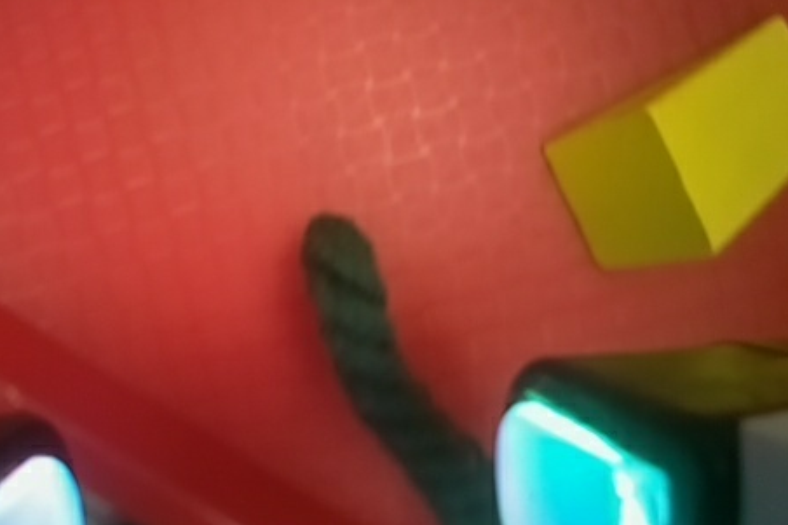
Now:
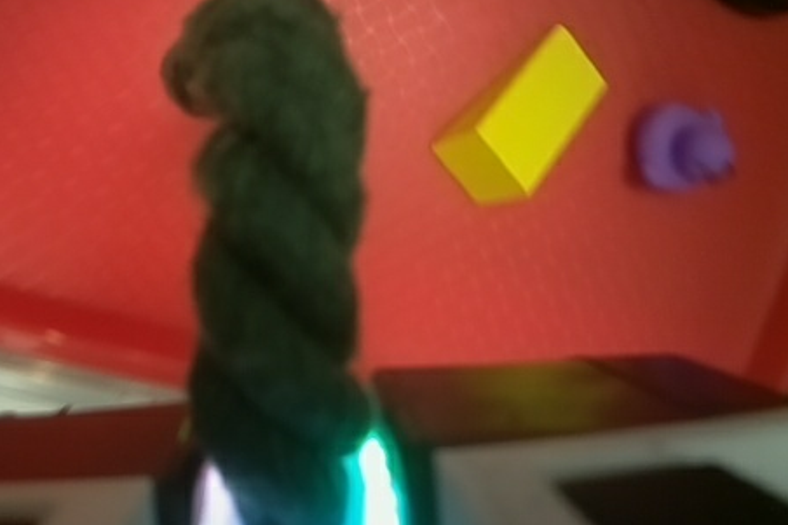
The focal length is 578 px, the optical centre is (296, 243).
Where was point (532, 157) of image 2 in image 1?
[731, 193]
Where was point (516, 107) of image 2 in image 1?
[716, 100]
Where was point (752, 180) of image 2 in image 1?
out of view
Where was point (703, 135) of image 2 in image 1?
out of view
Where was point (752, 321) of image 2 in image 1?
out of view
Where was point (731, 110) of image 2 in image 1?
out of view
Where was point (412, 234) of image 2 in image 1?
[478, 282]
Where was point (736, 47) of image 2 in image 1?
out of view
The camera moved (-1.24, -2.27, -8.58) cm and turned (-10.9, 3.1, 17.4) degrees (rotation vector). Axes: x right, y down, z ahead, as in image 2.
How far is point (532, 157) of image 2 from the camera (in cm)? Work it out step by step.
In image 1: (731, 193)
Lens distortion: too large to triangulate
Depth by eye ≈ 18.4 cm
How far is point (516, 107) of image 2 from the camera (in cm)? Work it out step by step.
In image 1: (716, 100)
Lens distortion: too large to triangulate
Depth by eye ≈ 18.2 cm
